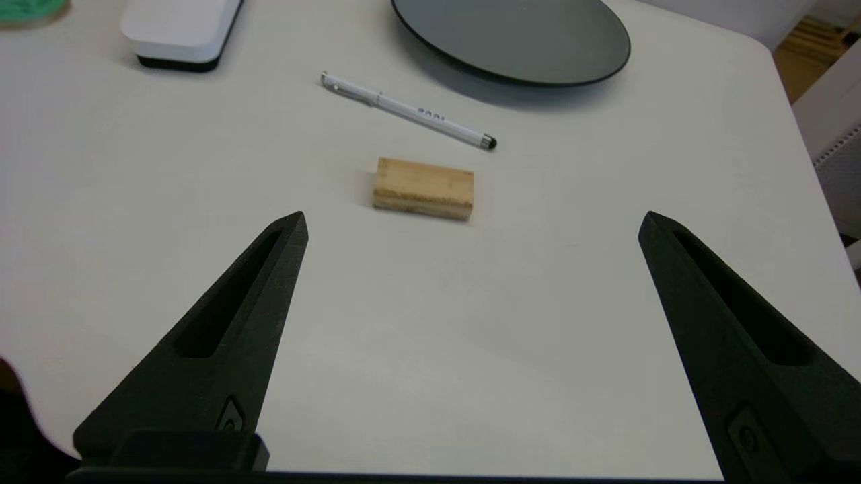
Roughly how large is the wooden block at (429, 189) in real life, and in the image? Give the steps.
True size ≈ 5.7 cm
Edges: (375, 181), (472, 196)
Size in the image = sqrt((472 - 375)^2 + (196 - 181)^2) = 98 px
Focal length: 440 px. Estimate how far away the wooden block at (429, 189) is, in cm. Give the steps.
Depth = focal length * true size / size in the image = 440 * 5.7 / 98 = 25.6 cm
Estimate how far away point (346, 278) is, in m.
0.224
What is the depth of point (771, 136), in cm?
38.6
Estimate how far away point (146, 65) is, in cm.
30.5
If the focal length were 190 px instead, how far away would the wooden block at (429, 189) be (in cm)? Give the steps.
Depth = focal length * true size / size in the image = 190 * 5.7 / 98 = 11.1 cm
